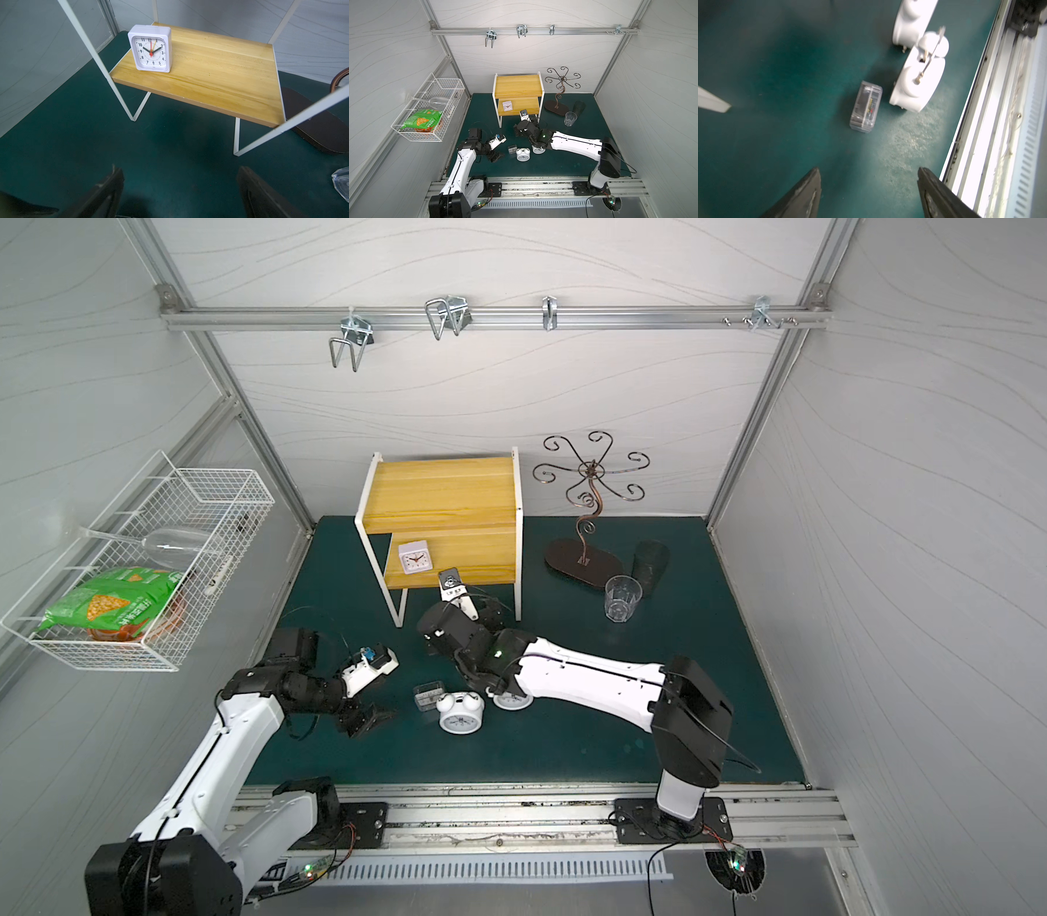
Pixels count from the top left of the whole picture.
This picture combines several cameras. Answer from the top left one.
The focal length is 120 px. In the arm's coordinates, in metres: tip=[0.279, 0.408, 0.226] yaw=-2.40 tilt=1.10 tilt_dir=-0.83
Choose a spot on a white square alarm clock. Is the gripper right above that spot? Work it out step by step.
White square alarm clock: pixel (150, 49)
Going straight down, the gripper lands at: (179, 193)
Error right in the image ≈ -0.045 m
Error up in the image ≈ 0.165 m
Image right, in the arm's axes = (cos(yaw), sin(yaw)) = (cos(-2.40), sin(-2.40)) = (-0.737, -0.675)
Image up, in the arm's axes = (-sin(yaw), cos(yaw)) = (0.675, -0.737)
Move = error right × image right + error up × image up = -0.045 × (-0.737, -0.675) + 0.165 × (0.675, -0.737) = (0.145, -0.091) m
Target = tip + move = (0.279, 0.408) + (0.145, -0.091) = (0.424, 0.317) m
Distance to move = √(0.145² + (-0.091)²) = 0.171 m
Lined up (within 0.02 m)? 0.171 ≥ 0.02, so no
